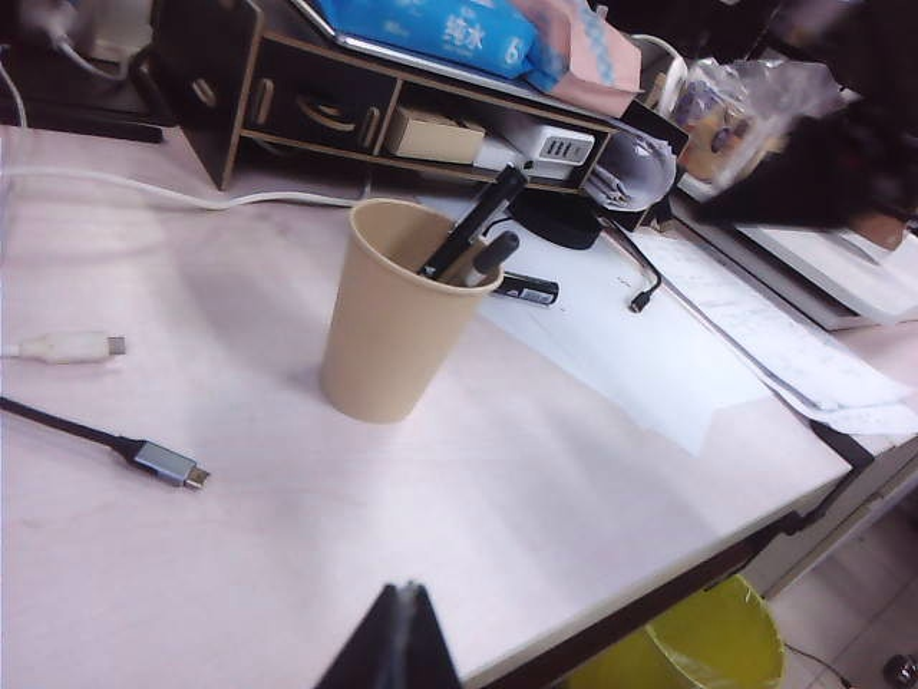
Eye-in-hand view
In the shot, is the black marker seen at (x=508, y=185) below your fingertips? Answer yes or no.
No.
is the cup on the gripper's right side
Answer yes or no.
no
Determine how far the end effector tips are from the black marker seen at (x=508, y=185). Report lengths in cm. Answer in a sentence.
The black marker seen at (x=508, y=185) lies roughly 23.5 cm from the fingertips.
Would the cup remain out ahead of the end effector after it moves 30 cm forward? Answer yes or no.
no
